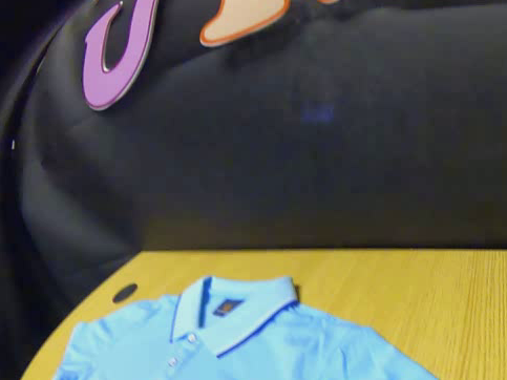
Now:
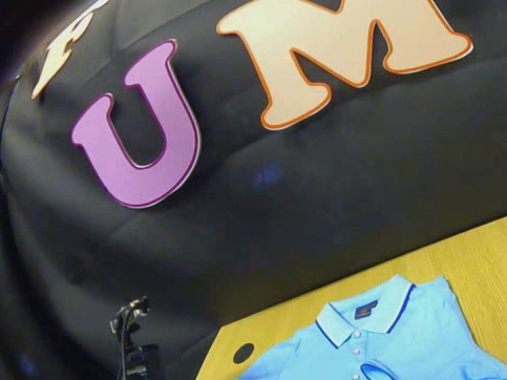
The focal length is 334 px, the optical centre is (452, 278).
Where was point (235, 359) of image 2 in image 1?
[115, 296]
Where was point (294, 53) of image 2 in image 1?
out of view
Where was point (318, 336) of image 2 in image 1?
[170, 315]
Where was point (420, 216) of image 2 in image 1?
[358, 206]
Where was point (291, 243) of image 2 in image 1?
[203, 190]
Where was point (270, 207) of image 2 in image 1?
[192, 140]
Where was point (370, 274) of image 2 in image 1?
[272, 261]
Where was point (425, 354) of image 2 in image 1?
out of view
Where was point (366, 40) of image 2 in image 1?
out of view
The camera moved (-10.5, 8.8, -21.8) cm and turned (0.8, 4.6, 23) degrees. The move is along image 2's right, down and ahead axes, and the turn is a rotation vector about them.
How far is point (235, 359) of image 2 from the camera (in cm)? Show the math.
Match in image 1: (115, 296)
Lens distortion: too large to triangulate
Depth by eye ≈ 48.9 cm
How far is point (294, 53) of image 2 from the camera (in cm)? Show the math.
Match in image 1: out of view, so can't triangulate
Depth by eye ≈ 34.7 cm
